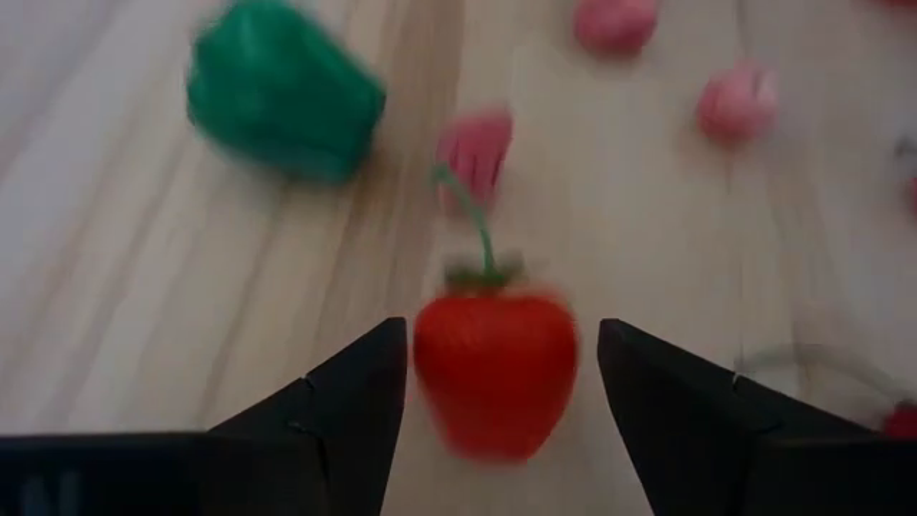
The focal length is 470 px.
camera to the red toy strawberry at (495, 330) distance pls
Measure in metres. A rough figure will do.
0.10

